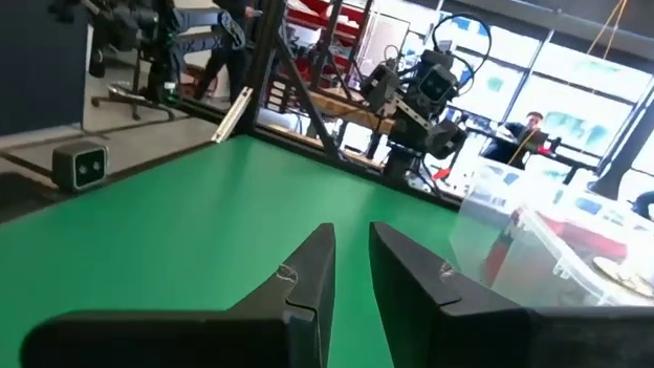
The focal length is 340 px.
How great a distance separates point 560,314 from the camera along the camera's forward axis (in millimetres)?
37

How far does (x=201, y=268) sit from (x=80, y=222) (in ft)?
0.444

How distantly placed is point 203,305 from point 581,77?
4646 mm

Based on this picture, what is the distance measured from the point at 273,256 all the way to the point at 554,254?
27.5 centimetres

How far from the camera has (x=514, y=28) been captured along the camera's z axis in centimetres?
375.1

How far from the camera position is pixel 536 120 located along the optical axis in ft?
12.247

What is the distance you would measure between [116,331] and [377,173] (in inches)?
29.34

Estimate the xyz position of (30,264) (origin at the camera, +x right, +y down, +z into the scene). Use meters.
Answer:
(-0.246, 0.067, 0.281)

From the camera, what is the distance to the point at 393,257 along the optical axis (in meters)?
0.085

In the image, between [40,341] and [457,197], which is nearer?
[40,341]

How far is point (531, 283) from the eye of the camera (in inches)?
11.70

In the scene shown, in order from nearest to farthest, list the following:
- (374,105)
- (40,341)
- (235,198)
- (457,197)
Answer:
(40,341) < (235,198) < (374,105) < (457,197)

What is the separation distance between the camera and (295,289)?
0.214 feet

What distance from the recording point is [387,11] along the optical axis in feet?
12.521

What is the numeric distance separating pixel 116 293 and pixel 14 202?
0.169m

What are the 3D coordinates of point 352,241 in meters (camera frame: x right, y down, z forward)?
(0.036, 0.082, 0.487)

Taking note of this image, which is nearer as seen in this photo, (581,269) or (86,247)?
(581,269)

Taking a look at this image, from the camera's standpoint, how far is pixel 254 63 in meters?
0.758

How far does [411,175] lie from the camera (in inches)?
29.92

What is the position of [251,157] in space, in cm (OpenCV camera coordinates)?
(-15.1, -5.2, 68.0)

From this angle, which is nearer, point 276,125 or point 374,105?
point 374,105

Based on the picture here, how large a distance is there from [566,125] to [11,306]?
468.4 cm

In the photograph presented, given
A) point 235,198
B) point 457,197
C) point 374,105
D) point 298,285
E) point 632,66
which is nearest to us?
point 298,285
